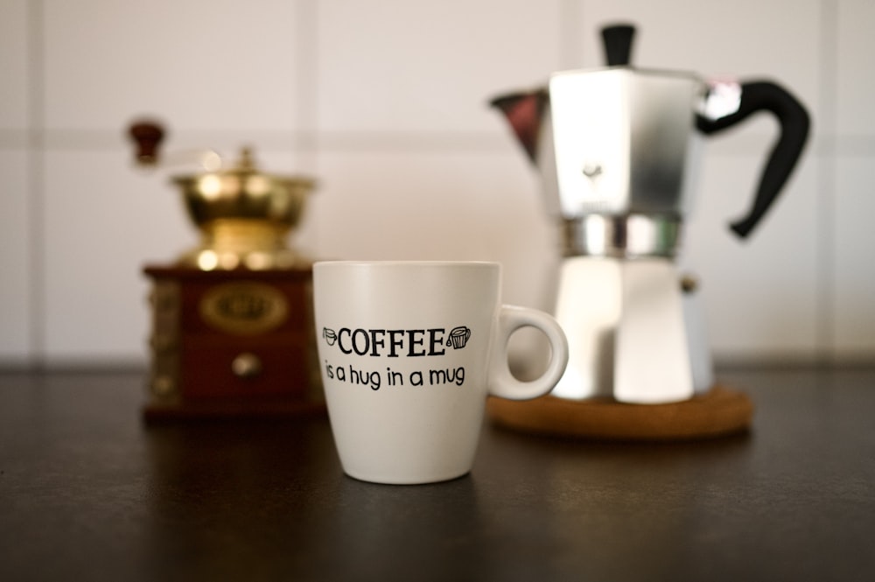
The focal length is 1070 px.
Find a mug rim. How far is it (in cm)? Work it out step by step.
Pixel: (406, 264)
Edge pixels: (313, 264), (500, 264)
Apparent size = 500 − 313 = 187 px
Physical size ≈ 7.6 cm
Depth = focal length × physical size ÷ apparent size = 1070 × 7.6 ÷ 187 = 43.5 cm
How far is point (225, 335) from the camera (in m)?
0.595
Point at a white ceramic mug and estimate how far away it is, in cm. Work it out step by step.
Pixel: (418, 362)
Edge pixels: (345, 471), (486, 262)
Apparent size = √((486 − 345)² + (471 − 262)²) = 252 px
Physical size ≈ 10.5 cm
Depth = focal length × physical size ÷ apparent size = 1070 × 10.5 ÷ 252 = 44.6 cm
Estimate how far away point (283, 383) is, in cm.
60.1
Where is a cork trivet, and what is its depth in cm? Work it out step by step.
Pixel: (628, 417)
Edge pixels: (489, 417), (752, 417)
Apparent size = 752 − 489 = 263 px
Physical size ≈ 13.3 cm
Depth = focal length × physical size ÷ apparent size = 1070 × 13.3 ÷ 263 = 54.1 cm
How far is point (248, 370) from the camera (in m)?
0.589
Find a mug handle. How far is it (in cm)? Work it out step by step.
Pixel: (500, 354)
Edge pixels: (518, 399), (533, 309)
Apparent size = √((533 − 518)² + (399 − 309)²) = 91 px
Physical size ≈ 4.0 cm
Depth = focal length × physical size ÷ apparent size = 1070 × 4.0 ÷ 91 = 47.0 cm
